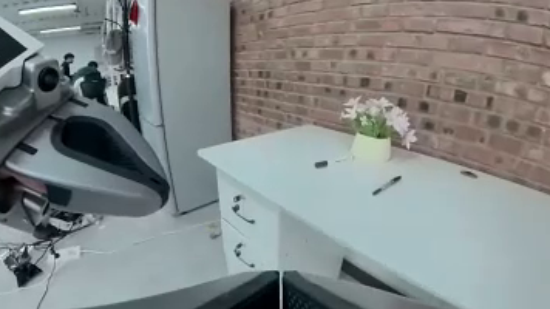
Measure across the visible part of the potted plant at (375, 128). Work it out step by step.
Physical span ≈ 17.0 cm
Opposite edges: (355, 133), (408, 120)
Apparent span = √((408 - 355)² + (133 - 120)²) = 55 px
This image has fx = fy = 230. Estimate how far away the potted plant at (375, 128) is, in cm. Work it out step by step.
Depth = focal length · physical span / apparent span = 230 · 17.0 / 55 = 71.1 cm
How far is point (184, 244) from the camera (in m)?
1.361
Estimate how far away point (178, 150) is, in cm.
147.9
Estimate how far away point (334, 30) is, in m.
0.987
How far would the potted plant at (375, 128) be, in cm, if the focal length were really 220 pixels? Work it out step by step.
Depth = focal length · physical span / apparent span = 220 · 17.0 / 55 = 68.0 cm
